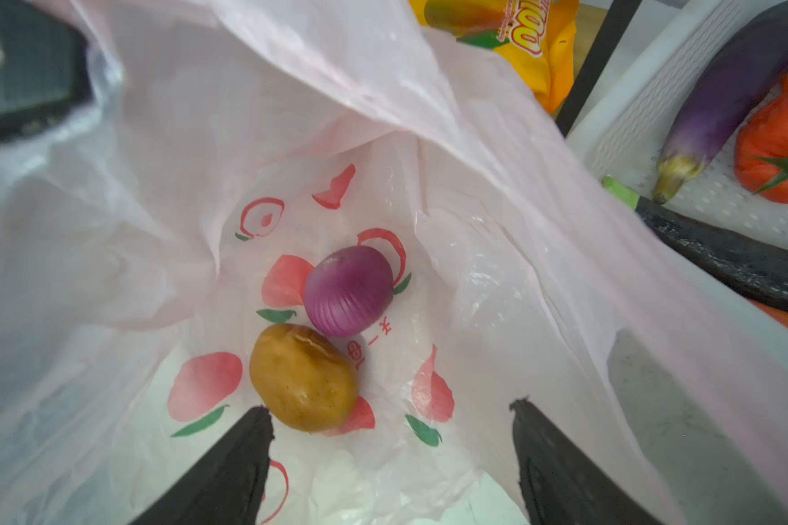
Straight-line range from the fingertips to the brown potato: 5.7 inches.
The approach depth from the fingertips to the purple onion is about 4.9 inches.
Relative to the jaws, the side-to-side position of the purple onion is 1.0 inches left.
